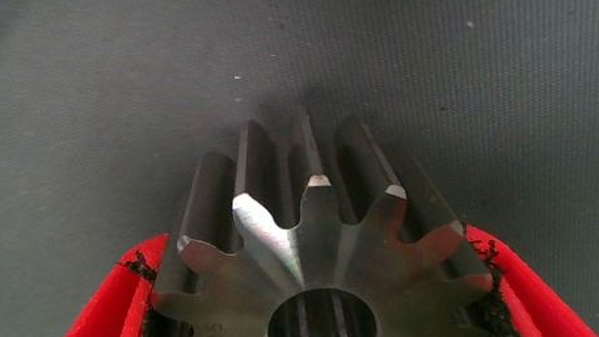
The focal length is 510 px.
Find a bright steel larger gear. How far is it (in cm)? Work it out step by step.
Pixel: (317, 324)
Edges: (160, 273), (486, 273)
Apparent span = 486 - 160 = 326 px
Actual span ≈ 4.7 cm
Depth = focal length × actual span / apparent span = 510 × 4.7 / 326 = 7.4 cm
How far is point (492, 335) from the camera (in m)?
0.073
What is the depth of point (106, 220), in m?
0.125
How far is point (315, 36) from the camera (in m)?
0.105
